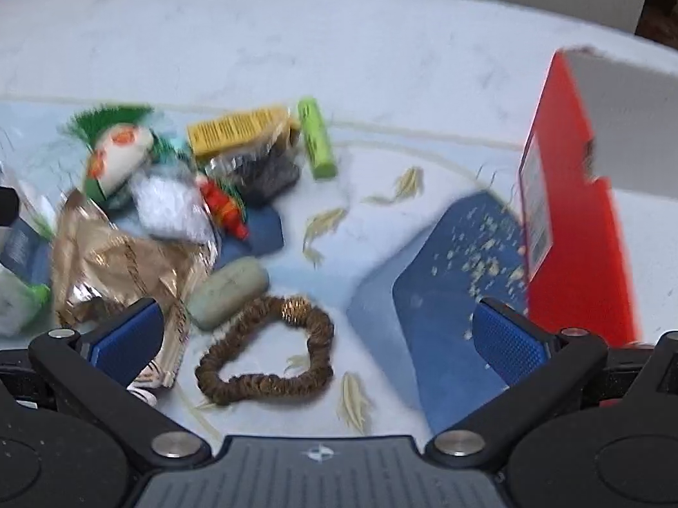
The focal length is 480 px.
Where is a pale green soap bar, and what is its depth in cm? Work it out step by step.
Pixel: (243, 279)
Edge pixels: (190, 317), (262, 265)
Apparent size = √((262 − 190)² + (317 − 265)²) = 89 px
Physical size ≈ 5.2 cm
Depth = focal length × physical size ÷ apparent size = 480 × 5.2 ÷ 89 = 28.0 cm
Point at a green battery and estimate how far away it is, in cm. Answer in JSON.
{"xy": [318, 145], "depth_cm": 35.2}
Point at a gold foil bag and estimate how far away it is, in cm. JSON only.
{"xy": [103, 268], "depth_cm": 23.9}
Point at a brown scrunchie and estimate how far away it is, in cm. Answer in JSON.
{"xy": [296, 311], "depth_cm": 26.3}
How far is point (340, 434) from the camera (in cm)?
22.3
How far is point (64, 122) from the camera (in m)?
0.407
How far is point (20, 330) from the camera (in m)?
0.244
